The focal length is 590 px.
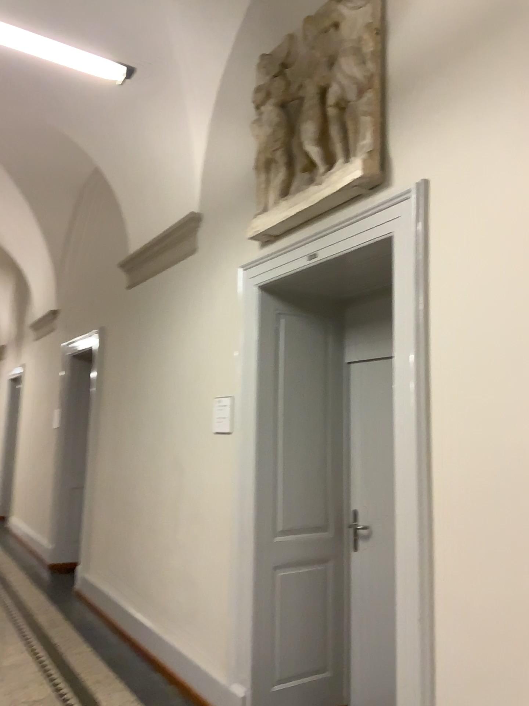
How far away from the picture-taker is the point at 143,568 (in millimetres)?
4324

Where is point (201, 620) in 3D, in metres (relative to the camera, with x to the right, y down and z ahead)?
(-0.37, 1.62, 3.46)

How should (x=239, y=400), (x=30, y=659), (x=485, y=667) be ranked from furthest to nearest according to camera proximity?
(x=30, y=659), (x=239, y=400), (x=485, y=667)

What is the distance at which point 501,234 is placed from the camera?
199 cm

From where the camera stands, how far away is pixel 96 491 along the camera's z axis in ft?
14.8

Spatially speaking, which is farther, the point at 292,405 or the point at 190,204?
the point at 190,204

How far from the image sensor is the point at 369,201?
2.49 meters

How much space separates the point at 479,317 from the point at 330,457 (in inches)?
63.6

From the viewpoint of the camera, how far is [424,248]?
221cm

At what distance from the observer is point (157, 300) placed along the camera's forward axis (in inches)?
183

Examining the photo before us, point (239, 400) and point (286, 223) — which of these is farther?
point (239, 400)

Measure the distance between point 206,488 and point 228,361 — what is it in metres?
0.79

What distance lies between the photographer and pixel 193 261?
406cm

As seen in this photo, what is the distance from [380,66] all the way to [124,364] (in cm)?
302

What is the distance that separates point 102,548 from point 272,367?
2.24 m

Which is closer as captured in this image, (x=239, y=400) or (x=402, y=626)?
(x=402, y=626)

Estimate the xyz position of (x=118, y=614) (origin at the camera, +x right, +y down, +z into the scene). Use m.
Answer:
(-1.06, 1.96, 4.28)

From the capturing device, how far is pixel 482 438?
1.95 metres

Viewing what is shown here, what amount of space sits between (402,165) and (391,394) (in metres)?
1.14

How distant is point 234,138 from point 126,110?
3.92ft

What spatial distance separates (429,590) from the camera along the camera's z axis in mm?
2053

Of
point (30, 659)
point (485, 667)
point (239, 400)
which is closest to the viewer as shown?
point (485, 667)

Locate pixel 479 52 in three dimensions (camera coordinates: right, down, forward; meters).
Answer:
(0.78, -1.06, 2.13)
